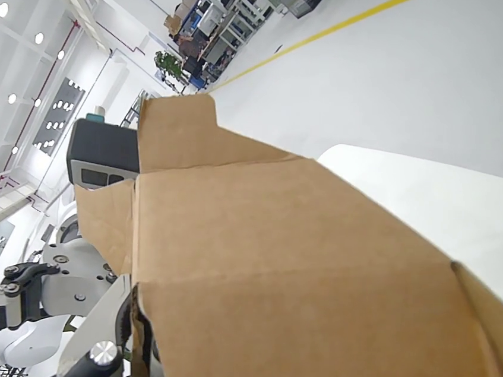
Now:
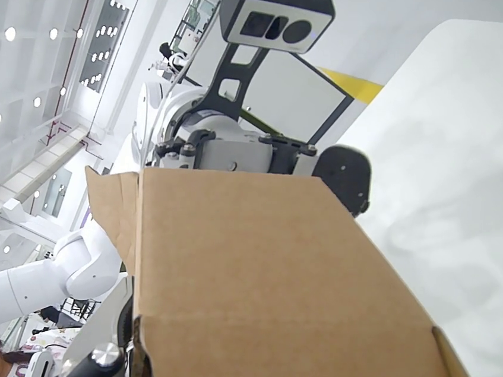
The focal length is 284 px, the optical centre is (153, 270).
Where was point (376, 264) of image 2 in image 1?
moved
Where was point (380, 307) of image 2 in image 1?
moved
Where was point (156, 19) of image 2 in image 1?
[109, 103]
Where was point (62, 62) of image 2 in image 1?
[17, 124]
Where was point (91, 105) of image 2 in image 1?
[41, 166]
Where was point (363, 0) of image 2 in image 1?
[281, 112]
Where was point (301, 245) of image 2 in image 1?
moved
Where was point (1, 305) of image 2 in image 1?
out of view
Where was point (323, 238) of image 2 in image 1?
moved
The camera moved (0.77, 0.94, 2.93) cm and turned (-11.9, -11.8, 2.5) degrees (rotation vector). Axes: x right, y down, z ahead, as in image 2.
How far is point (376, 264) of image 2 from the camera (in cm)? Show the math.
Match in image 1: it moved, so can't triangulate
Estimated depth ~ 8.5 cm
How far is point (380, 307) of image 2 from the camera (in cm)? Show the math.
Match in image 1: it moved, so can't triangulate
Estimated depth ~ 7.3 cm
